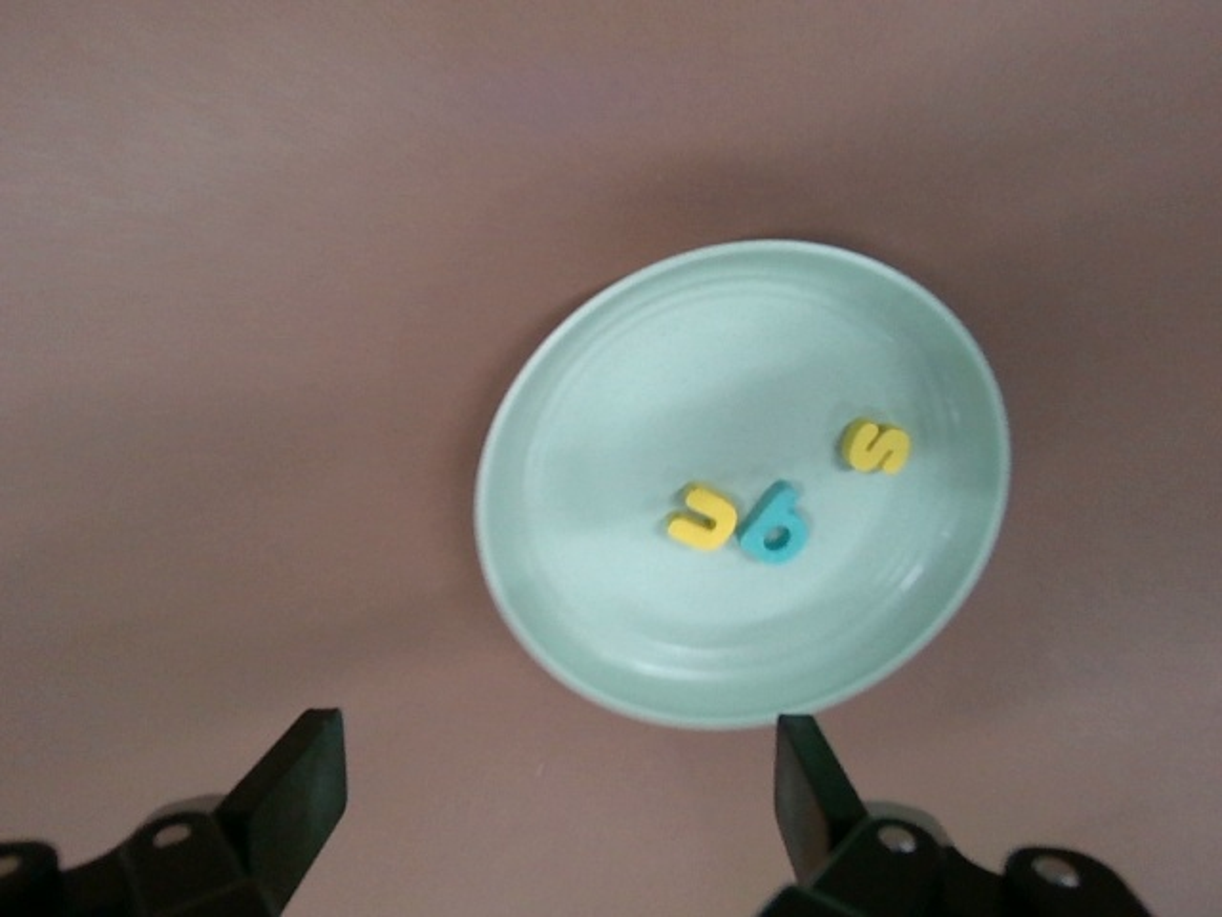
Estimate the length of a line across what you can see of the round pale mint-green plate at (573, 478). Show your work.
Real size ≈ 19.6 cm
Edges: (480, 552), (1005, 416)
Size in pixels = √((1005 − 480)² + (552 − 416)²) = 542 px
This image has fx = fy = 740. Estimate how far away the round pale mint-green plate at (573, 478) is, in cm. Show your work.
Distance from the camera = focal length × real size / size in pixels = 740 × 19.6 / 542 = 26.8 cm
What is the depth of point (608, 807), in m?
0.364
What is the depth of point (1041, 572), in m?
0.325
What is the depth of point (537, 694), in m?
0.334
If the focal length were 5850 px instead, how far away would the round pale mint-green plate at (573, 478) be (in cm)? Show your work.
Distance from the camera = focal length × real size / size in pixels = 5850 × 19.6 / 542 = 211.5 cm
